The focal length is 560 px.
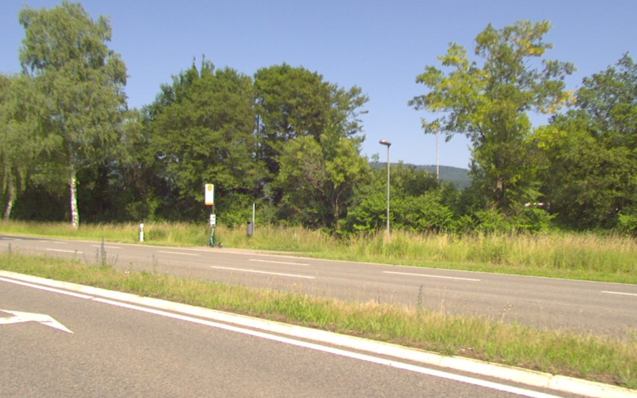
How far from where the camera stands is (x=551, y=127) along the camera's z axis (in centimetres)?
3108

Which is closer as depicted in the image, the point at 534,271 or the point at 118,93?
the point at 534,271

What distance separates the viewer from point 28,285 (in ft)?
37.1

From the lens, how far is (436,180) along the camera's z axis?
37081 mm

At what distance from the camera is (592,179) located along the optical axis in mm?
27560

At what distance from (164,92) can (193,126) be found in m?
9.43

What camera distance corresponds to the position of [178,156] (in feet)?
141

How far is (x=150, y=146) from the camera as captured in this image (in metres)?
50.5

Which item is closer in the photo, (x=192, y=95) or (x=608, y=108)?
(x=608, y=108)

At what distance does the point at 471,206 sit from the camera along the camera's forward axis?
32.8m

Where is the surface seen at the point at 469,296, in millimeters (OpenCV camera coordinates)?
(3054, 1911, 11320)

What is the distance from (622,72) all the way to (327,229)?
1946cm

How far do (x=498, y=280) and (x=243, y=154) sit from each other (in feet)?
92.9

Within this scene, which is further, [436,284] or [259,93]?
[259,93]

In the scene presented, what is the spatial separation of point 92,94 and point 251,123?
12.2 m

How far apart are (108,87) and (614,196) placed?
3874 centimetres

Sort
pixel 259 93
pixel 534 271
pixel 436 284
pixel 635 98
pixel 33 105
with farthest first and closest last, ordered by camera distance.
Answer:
pixel 259 93 → pixel 33 105 → pixel 635 98 → pixel 534 271 → pixel 436 284

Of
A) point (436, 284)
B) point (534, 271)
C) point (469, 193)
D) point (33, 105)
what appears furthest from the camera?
point (33, 105)

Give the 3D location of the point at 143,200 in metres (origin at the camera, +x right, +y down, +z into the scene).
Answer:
(-16.57, 0.18, 53.33)

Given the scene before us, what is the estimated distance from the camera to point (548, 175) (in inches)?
1154

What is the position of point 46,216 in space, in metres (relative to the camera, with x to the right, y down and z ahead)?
(-30.59, 1.94, 63.21)

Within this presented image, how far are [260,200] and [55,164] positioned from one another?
16.7m

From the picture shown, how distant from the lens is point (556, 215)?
31345mm
